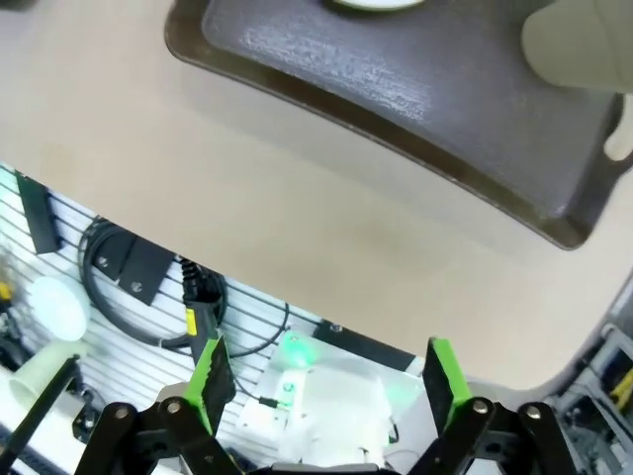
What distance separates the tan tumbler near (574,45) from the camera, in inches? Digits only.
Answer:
6.1
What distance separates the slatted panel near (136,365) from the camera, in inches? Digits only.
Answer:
21.3
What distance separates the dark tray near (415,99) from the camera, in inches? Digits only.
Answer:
9.7
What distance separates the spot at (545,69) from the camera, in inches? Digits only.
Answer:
8.2
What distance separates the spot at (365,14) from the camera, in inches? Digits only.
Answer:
8.8
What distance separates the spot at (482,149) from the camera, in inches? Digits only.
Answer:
10.2
